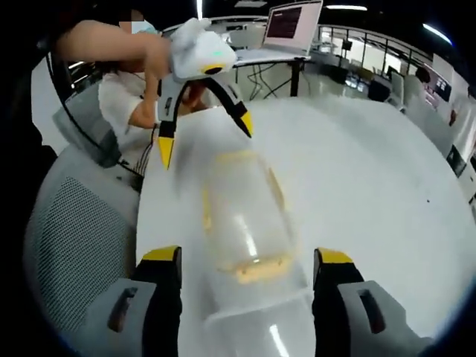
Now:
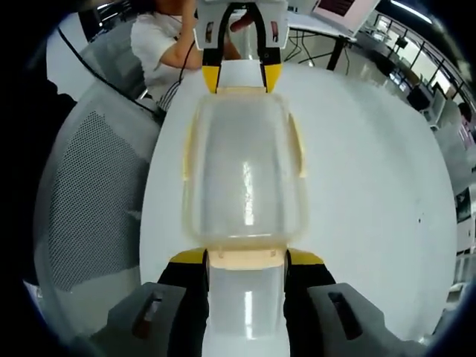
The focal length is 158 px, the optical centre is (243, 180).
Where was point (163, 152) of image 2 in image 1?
[148, 221]
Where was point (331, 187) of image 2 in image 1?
[336, 211]
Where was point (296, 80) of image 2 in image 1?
[266, 116]
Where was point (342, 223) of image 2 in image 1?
[359, 241]
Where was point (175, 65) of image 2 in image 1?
[145, 125]
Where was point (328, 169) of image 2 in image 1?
[327, 195]
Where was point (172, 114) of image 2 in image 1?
[151, 179]
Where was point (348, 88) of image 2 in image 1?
[316, 108]
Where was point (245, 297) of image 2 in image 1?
[283, 351]
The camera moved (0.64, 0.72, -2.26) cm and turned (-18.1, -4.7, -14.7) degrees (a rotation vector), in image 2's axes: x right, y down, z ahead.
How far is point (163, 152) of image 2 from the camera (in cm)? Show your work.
Match in image 1: (148, 221)
Lens distortion: too large to triangulate
Depth: about 25.2 cm
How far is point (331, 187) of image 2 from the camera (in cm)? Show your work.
Match in image 1: (336, 211)
Lens distortion: too large to triangulate
Depth: about 22.7 cm
